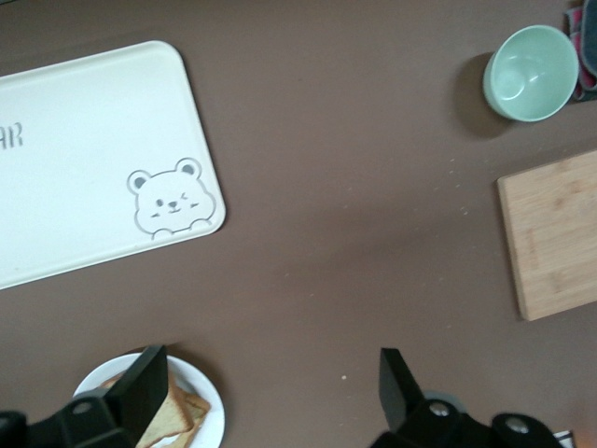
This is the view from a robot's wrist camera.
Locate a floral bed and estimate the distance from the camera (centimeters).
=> not visible
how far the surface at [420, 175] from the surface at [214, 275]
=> approximately 34.4 cm
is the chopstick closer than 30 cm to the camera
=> not in this picture
